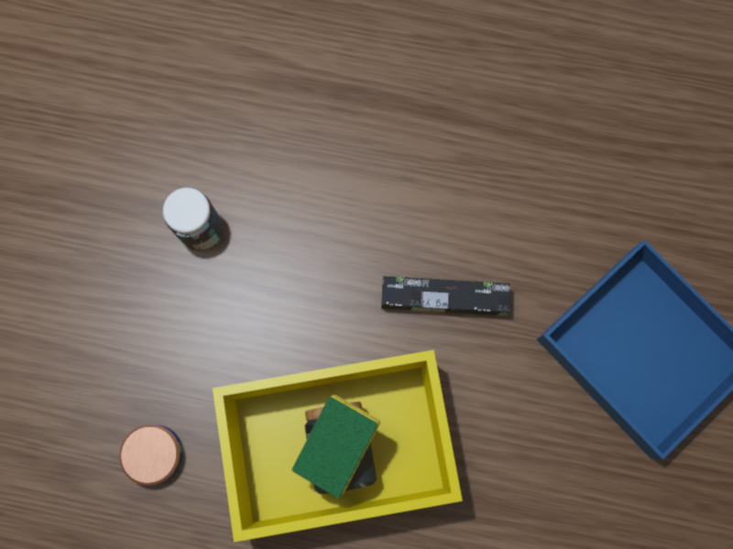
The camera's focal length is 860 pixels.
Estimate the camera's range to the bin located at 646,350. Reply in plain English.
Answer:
1.28 m or so.
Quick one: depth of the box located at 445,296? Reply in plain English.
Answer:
Its depth is about 1.25 m.
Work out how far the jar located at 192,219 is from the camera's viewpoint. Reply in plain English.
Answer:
1.19 m.
